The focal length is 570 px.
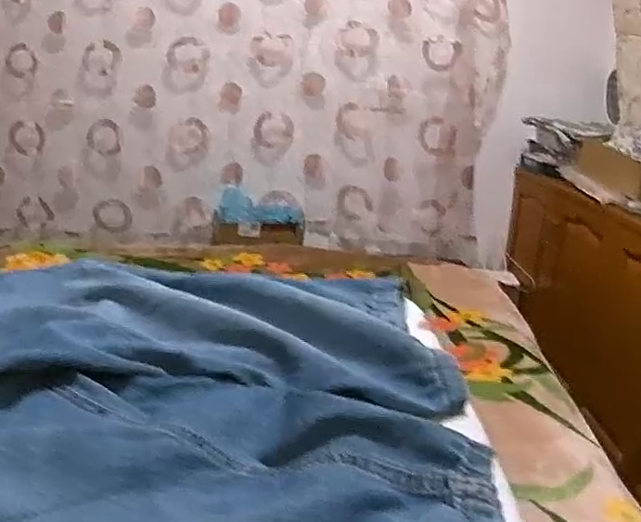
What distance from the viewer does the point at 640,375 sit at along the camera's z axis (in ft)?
4.620

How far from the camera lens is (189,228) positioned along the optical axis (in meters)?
2.285

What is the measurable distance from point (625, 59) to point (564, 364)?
3.908 feet

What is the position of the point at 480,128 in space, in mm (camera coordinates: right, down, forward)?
(643, -546, 2286)

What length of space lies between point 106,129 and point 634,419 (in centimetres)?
203.4

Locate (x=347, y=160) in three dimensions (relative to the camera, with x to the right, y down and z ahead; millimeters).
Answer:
(109, -390, 2271)

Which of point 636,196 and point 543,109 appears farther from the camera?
point 543,109

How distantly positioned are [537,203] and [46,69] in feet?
6.309

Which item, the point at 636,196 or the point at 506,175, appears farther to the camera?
the point at 506,175

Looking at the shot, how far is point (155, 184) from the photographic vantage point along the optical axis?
2226mm

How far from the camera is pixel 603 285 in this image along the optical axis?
5.447 feet

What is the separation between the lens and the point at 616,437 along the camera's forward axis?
1473 mm

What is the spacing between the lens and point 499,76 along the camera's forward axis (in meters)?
2.249

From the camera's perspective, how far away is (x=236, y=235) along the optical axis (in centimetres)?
221.7

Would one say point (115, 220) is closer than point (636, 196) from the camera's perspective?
No

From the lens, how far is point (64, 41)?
2.052 m

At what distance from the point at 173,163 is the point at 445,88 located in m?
1.094

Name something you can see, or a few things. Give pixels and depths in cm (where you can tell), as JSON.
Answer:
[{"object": "jeans", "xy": [134, 508]}, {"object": "patterned curtain", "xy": [218, 62], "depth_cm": 214.0}]
